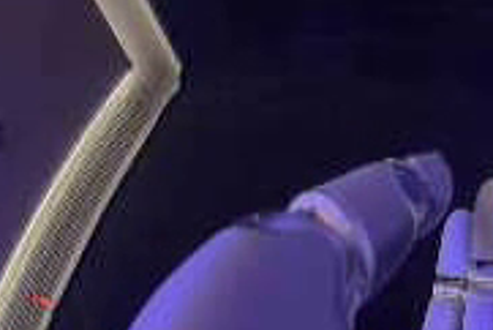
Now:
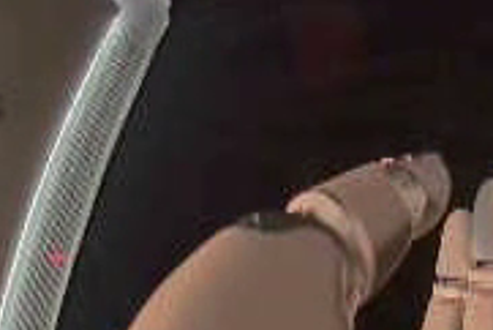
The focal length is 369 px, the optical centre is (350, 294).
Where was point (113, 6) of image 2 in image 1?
[125, 63]
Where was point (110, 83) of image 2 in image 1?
[112, 138]
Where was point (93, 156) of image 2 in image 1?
[87, 208]
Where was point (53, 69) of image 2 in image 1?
[59, 111]
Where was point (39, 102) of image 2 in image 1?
[41, 140]
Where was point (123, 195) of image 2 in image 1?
[113, 254]
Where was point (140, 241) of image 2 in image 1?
[124, 306]
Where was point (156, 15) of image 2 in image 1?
[165, 80]
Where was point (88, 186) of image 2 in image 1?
[79, 237]
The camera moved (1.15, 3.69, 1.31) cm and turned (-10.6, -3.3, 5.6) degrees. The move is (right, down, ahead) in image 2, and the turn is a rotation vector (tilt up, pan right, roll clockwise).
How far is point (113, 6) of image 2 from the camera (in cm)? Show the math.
In image 1: (125, 63)
Lens distortion: too large to triangulate
Depth ≈ 130.3 cm
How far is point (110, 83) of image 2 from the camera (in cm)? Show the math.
In image 1: (112, 138)
Lens distortion: too large to triangulate
Depth ≈ 128.8 cm
